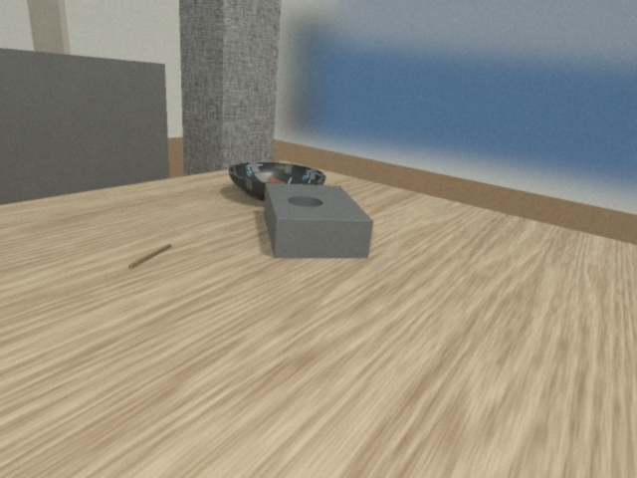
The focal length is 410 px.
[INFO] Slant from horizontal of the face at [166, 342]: 0 deg
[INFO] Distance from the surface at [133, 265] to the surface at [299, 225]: 10.9 cm
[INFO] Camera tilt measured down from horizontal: 21 deg
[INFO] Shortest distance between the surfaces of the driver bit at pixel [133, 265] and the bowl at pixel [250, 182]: 11.9 cm
